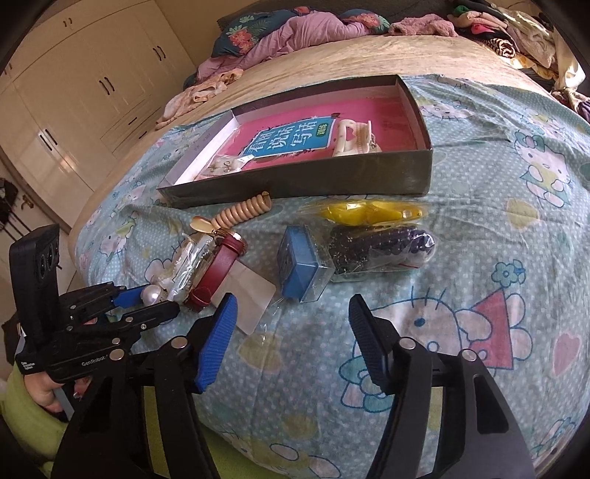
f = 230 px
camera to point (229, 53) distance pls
Looks like 99.4cm.

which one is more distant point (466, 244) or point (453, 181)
Looks like point (453, 181).

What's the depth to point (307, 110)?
I'd estimate 31.3cm.

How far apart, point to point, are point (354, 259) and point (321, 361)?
It comes to 6.6cm.

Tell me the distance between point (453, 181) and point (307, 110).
~25.2cm

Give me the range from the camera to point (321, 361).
Looks like 12.3cm.

